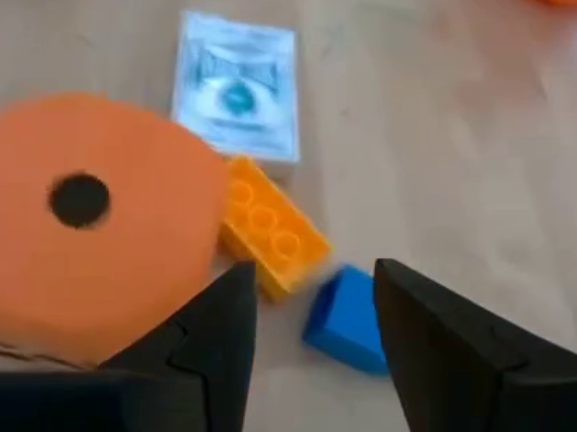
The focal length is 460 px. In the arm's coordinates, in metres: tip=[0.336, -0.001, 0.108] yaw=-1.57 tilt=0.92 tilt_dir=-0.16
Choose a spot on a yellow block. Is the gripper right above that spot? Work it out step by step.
Yellow block: at (272, 236)
Where the gripper would land: (241, 366)
Error right in the picture ≈ 0.008 m
Error up in the picture ≈ 0.051 m
Picture right, in the arm's axes = (cos(yaw), sin(yaw)) = (cos(-1.57), sin(-1.57)) = (0.001, -1.000)
Picture up, in the arm's axes = (-sin(yaw), cos(yaw)) = (1.000, 0.001)
Move = error right × picture right + error up × picture up = 0.008 × (0.001, -1.000) + 0.051 × (1.000, 0.001) = (0.051, -0.008) m
Goal = tip + move = (0.336, -0.001) + (0.051, -0.008) = (0.387, -0.009) m
Distance to move = √(0.051² + (-0.008)²) = 0.052 m
Lined up (within 0.02 m)? 0.052 ≥ 0.02, so no
